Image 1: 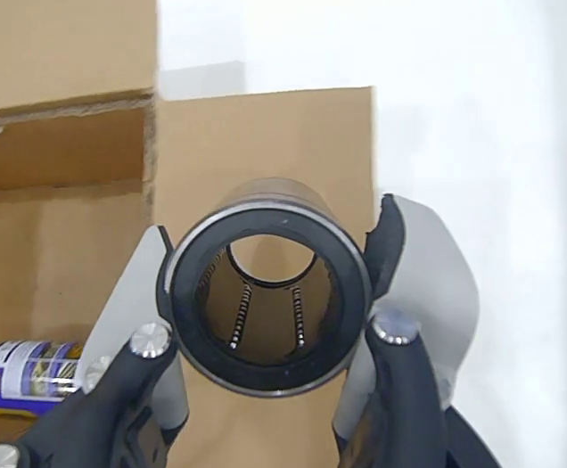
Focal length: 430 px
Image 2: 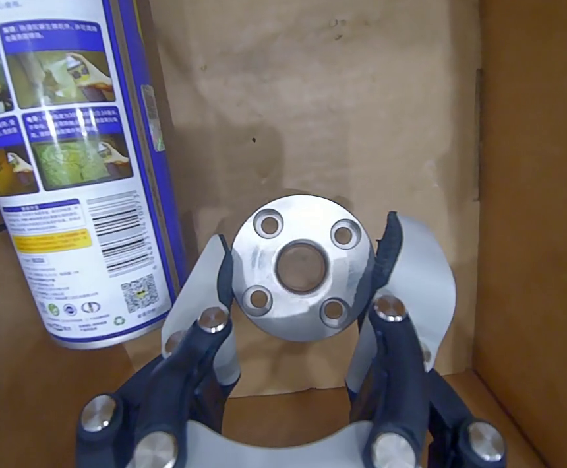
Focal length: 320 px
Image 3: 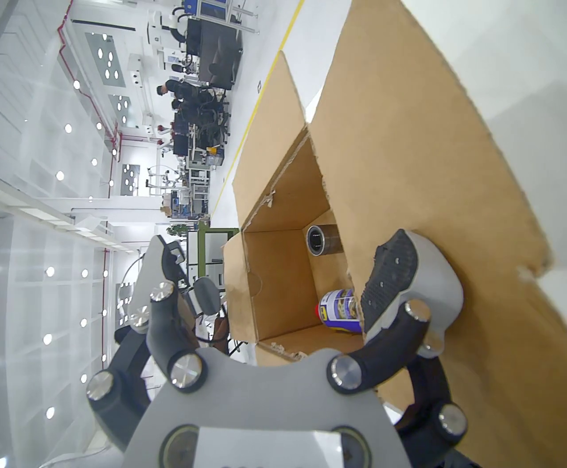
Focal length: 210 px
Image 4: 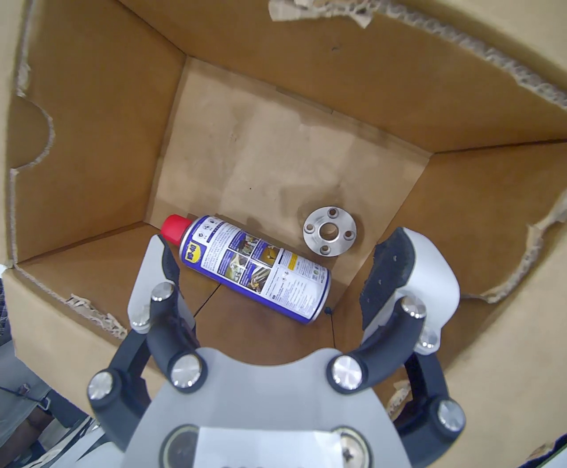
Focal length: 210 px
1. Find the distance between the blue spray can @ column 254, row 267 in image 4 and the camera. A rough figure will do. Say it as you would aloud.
twenty-one centimetres
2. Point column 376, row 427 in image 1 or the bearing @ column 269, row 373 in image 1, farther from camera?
the bearing @ column 269, row 373 in image 1
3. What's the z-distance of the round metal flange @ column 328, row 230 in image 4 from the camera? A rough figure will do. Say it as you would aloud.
twenty-four centimetres
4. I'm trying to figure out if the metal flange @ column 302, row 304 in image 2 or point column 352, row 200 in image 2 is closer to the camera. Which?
the metal flange @ column 302, row 304 in image 2
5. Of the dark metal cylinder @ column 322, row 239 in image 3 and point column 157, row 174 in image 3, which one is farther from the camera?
point column 157, row 174 in image 3
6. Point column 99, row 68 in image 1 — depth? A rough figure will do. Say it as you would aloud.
twenty-five centimetres
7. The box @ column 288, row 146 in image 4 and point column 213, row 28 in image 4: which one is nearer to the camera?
point column 213, row 28 in image 4
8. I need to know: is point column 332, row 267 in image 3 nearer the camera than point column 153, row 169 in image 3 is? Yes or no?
yes
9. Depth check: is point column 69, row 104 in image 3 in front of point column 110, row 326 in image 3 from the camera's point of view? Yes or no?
yes
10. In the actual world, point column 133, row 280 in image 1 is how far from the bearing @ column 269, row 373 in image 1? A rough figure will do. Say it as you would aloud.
four centimetres
